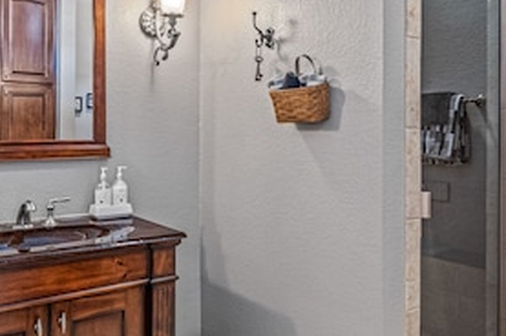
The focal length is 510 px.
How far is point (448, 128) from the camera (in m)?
2.37
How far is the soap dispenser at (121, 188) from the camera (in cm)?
233.8
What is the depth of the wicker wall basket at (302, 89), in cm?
189.1
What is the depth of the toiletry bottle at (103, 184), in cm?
231.1
